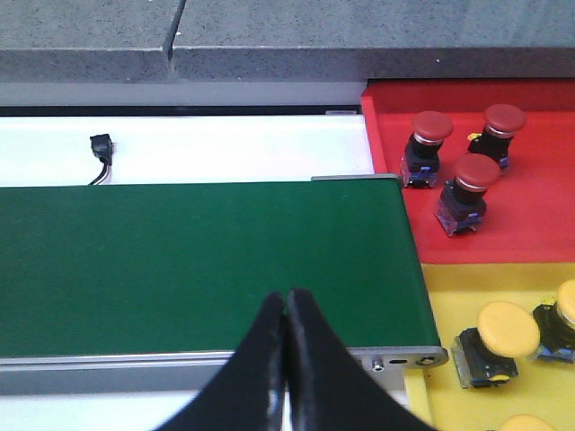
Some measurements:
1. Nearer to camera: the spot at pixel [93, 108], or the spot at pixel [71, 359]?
spot at pixel [71, 359]
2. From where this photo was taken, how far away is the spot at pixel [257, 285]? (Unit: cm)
32
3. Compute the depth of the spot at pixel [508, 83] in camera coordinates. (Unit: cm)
51
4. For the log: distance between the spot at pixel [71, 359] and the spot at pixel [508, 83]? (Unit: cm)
51
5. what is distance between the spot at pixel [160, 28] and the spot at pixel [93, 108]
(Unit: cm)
14
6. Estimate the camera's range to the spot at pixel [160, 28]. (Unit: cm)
49
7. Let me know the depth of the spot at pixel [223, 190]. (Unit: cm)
37
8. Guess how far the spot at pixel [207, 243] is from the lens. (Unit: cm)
34
